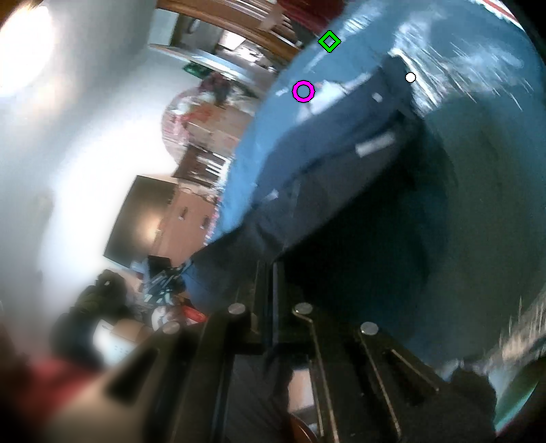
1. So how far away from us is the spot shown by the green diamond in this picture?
2.1 ft
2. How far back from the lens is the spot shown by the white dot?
0.7 ft
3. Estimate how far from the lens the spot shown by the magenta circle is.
2.1 ft
